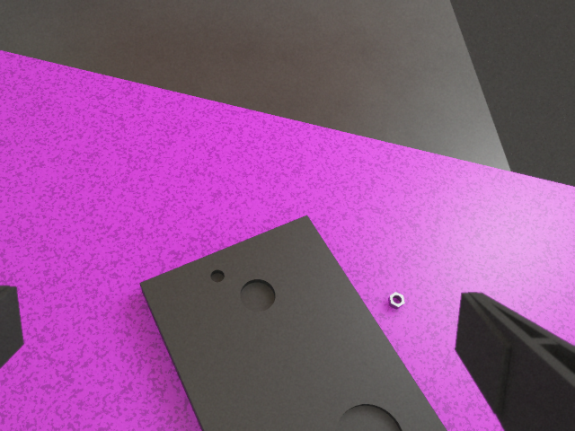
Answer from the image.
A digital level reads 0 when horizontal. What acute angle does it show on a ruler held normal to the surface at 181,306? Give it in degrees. 90 deg
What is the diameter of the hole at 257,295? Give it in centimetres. 2.3 centimetres
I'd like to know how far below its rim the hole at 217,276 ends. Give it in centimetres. 0.5 centimetres
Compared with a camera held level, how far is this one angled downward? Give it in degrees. 56 deg
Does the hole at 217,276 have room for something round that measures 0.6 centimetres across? Yep
